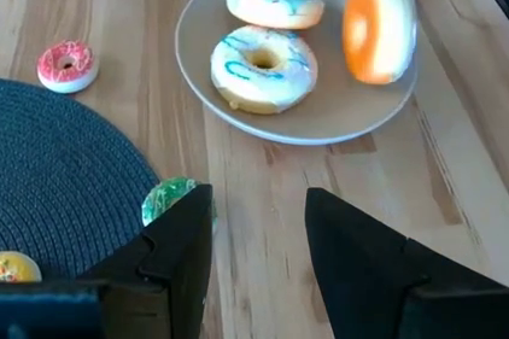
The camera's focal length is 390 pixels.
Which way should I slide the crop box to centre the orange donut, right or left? Right.
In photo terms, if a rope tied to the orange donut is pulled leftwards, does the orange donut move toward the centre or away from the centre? Toward the centre.
